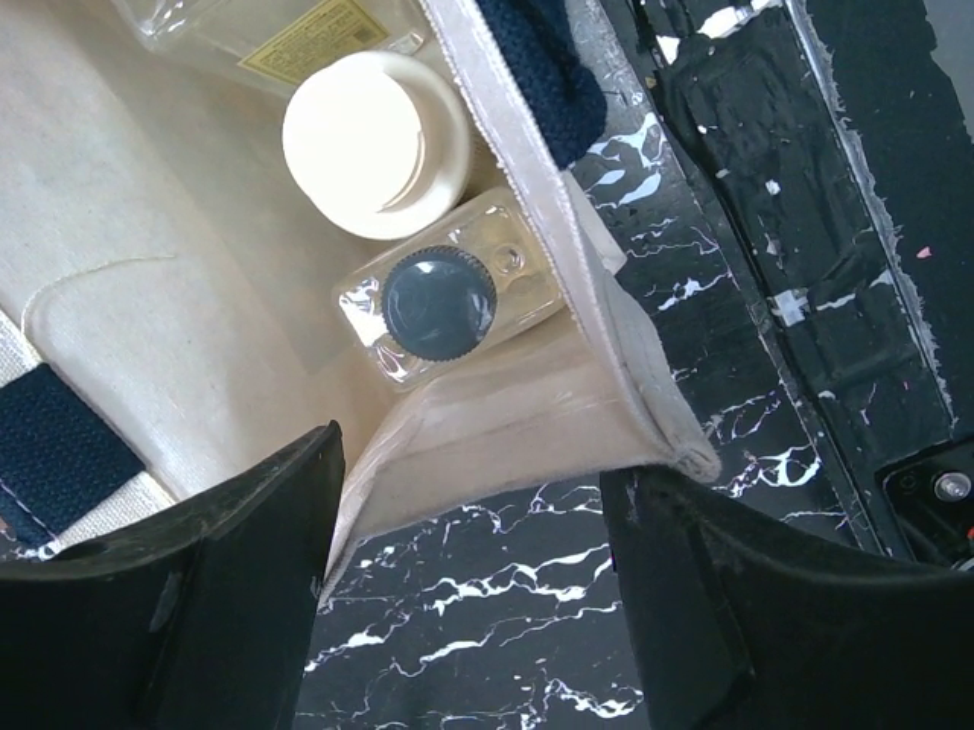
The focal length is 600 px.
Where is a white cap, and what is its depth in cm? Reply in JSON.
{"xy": [376, 128], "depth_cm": 19.1}
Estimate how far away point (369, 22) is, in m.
0.233
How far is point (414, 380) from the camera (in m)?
0.211
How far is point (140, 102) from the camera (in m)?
0.212
